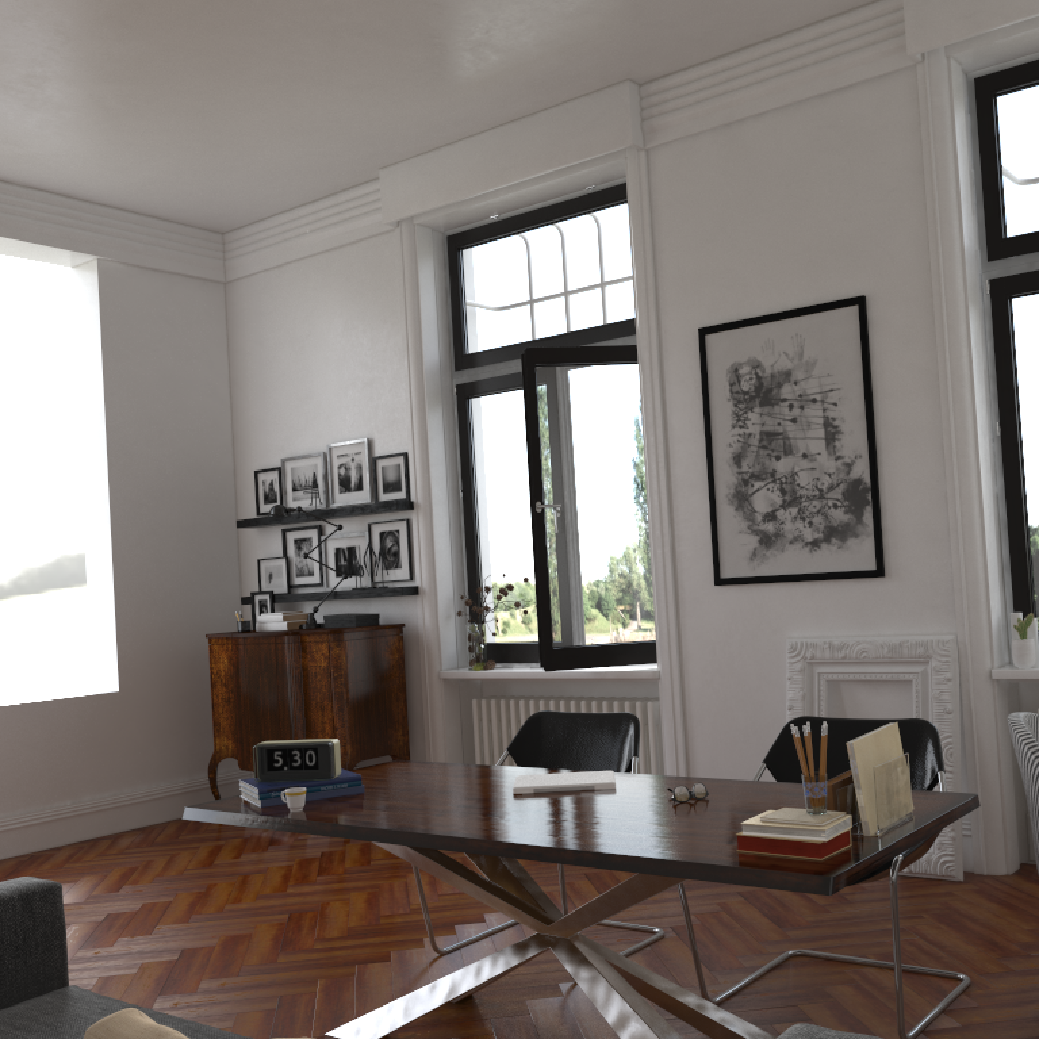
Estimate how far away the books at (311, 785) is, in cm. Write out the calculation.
Edges: (240, 786), (361, 777)
Real span ≈ 40.1 cm
Span in pixels = sqrt((361 - 240)^2 + (786 - 777)^2) = 121 px
Focal length ≈ 1200 px
Depth = focal length * real span / span in pixels = 1200 * 40.1 / 121 = 397.7 cm
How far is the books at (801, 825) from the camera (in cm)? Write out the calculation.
Edges: (743, 820), (849, 829)
Real span ≈ 24.8 cm
Span in pixels = sqrt((849 - 743)^2 + (829 - 820)^2) = 106 px
Depth = focal length * real span / span in pixels = 1200 * 24.8 / 106 = 280.8 cm
